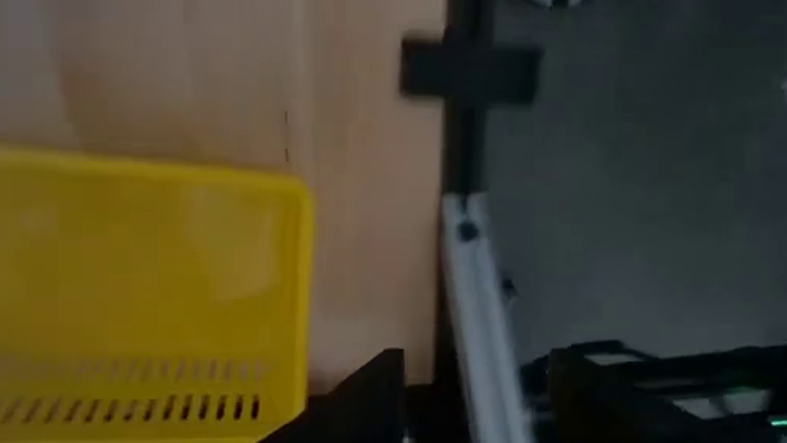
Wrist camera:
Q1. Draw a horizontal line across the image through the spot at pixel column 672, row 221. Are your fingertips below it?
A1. Yes.

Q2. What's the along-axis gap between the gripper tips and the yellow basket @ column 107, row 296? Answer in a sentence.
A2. The yellow basket @ column 107, row 296 lies ahead of the gripper tips, along the gripper axis, by 11.3 cm.

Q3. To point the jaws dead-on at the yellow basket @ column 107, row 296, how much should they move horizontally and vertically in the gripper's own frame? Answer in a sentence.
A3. Aligning the claw with the yellow basket @ column 107, row 296 in the end effector's frame takes 15.9 cm left and 2.7 cm down.

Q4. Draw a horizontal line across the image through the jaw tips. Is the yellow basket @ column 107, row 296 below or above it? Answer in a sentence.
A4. In the image, the yellow basket @ column 107, row 296 is above the jaw tips.

